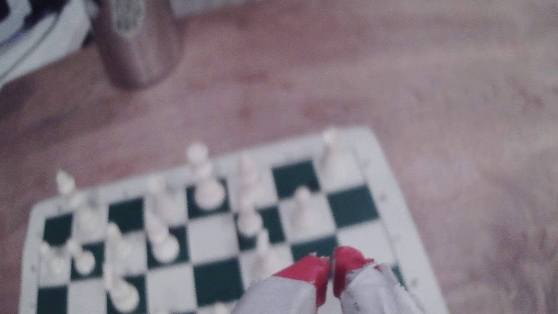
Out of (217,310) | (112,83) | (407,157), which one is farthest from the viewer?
(112,83)

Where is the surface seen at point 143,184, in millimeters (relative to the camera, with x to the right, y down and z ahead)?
(-112, 22, 335)

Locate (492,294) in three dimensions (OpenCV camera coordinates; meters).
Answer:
(0.150, 0.095, 0.250)

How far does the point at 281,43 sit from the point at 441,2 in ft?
0.78

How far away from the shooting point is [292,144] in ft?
1.14

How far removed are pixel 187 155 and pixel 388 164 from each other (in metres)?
0.17

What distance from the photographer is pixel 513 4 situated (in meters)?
0.50

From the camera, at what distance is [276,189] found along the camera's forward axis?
32.0cm

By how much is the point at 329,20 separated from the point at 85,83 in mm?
295

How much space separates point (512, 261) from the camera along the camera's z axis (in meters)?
0.26

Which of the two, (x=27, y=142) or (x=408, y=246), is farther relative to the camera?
(x=27, y=142)

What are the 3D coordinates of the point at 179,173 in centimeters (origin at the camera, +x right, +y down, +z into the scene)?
(-8.1, 1.3, 33.9)

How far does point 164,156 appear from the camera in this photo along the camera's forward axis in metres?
0.35

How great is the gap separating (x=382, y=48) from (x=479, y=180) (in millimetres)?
182

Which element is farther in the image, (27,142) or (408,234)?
(27,142)

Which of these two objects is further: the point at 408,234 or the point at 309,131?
the point at 309,131

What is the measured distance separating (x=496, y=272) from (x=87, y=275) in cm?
30.5

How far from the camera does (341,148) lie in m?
0.34

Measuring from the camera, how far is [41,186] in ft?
1.14

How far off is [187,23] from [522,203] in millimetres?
423

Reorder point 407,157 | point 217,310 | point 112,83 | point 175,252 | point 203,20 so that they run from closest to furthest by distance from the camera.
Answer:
point 217,310, point 175,252, point 407,157, point 112,83, point 203,20

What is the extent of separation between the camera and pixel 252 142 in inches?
13.95

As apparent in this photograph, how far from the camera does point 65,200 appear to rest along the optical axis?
0.33m
